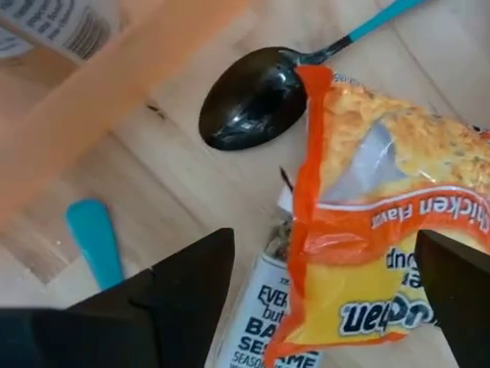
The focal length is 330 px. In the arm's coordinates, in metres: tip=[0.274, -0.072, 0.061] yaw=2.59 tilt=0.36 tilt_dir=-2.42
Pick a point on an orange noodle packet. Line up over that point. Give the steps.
Orange noodle packet: at (407, 173)
Spot straight below the gripper: (320, 236)
Gap right in the picture ≈ 0.037 m
Gap up in the picture ≈ 0.023 m
Picture right, in the arm's axes = (cos(yaw), sin(yaw)) = (cos(2.59), sin(2.59)) = (-0.852, 0.524)
Picture up, in the arm's axes = (-sin(yaw), cos(yaw)) = (-0.524, -0.852)
Move = gap right · picture right + gap up · picture up = 0.037 · (-0.852, 0.524) + 0.023 · (-0.524, -0.852) = (-0.044, 0.000) m
New position = tip + move = (0.274, -0.072) + (-0.044, 0.000) = (0.230, -0.072) m
Distance to move = √((-0.044)² + 0.000²) = 0.044 m
Lined up to begin with (within 0.02 m)? 0.044 ≥ 0.02, so no
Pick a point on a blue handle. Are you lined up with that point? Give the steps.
Blue handle: at (87, 215)
Spot straight below the gripper: (320, 236)
Gap right in the picture ≈ -0.109 m
Gap up in the picture ≈ 0.002 m
Picture right, in the arm's axes = (cos(yaw), sin(yaw)) = (cos(2.59), sin(2.59)) = (-0.852, 0.524)
Picture up, in the arm's axes = (-sin(yaw), cos(yaw)) = (-0.524, -0.852)
Move = gap right · picture right + gap up · picture up = -0.109 · (-0.852, 0.524) + 0.002 · (-0.524, -0.852) = (0.092, -0.059) m
New position = tip + move = (0.274, -0.072) + (0.092, -0.059) = (0.366, -0.131) m
Distance to move = √(0.092² + (-0.059)²) = 0.109 m
Lined up (within 0.02 m)? 0.109 ≥ 0.02, so no
